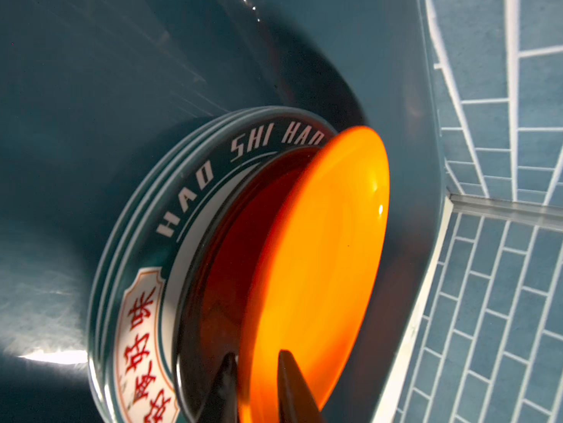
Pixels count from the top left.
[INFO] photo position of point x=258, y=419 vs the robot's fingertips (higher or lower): lower
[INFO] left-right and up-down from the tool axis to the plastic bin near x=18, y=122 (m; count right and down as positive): [-0.077, -0.073]
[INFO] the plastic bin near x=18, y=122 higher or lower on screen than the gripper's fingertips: higher
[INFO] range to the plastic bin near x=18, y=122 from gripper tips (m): 0.109
